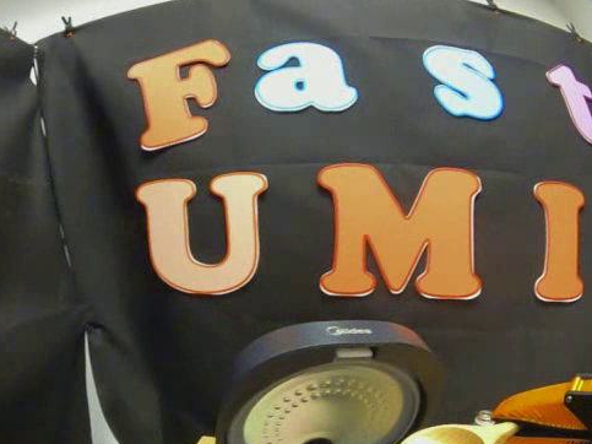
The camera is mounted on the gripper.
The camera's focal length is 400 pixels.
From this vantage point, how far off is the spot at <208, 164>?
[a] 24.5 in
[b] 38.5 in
b
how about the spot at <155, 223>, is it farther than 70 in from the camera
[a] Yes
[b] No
b
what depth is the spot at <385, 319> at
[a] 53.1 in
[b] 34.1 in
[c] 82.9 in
b
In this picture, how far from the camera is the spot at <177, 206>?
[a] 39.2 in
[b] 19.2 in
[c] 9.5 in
a
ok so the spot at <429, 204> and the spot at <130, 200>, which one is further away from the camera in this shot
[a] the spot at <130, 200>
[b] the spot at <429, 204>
a
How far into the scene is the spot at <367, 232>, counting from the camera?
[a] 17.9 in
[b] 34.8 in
b
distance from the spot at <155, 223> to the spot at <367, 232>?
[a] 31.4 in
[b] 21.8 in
b
